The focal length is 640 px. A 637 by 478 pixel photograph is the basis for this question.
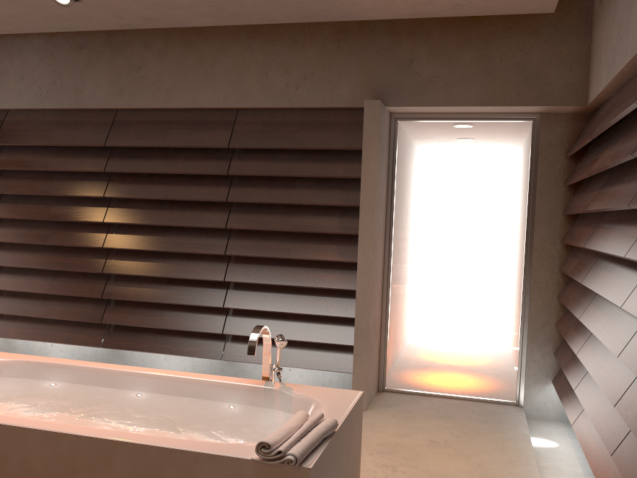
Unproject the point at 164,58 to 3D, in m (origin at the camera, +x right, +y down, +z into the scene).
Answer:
(-1.13, -1.31, 4.69)

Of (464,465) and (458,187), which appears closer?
(464,465)

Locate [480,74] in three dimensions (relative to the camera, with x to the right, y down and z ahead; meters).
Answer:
(1.04, -1.06, 4.16)

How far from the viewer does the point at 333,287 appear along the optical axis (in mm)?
4349

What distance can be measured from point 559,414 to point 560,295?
0.82m

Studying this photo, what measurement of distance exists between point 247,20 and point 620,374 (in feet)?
9.97

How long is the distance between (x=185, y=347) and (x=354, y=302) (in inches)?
51.4

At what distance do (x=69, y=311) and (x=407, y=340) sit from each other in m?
2.58

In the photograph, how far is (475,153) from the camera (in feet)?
14.6

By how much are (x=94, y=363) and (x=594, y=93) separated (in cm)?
314

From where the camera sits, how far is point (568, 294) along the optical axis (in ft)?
13.2

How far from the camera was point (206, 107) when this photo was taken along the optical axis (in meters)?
4.64

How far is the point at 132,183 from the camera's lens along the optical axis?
4762 mm

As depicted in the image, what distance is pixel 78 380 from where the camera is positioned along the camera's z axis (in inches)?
118

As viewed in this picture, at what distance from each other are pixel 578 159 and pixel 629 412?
240cm

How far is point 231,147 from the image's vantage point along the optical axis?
14.8 feet

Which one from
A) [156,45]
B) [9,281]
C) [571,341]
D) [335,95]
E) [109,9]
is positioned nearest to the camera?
[571,341]

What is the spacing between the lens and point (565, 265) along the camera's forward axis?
416cm

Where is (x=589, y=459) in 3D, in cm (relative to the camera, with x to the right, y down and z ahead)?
(122, 99, 287)

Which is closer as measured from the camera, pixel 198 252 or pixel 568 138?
pixel 568 138

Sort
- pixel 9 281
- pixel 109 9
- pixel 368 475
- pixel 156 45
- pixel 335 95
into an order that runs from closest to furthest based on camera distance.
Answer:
pixel 368 475 < pixel 109 9 < pixel 335 95 < pixel 156 45 < pixel 9 281

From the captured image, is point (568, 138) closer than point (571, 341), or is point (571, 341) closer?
point (571, 341)

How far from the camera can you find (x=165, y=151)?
472 centimetres
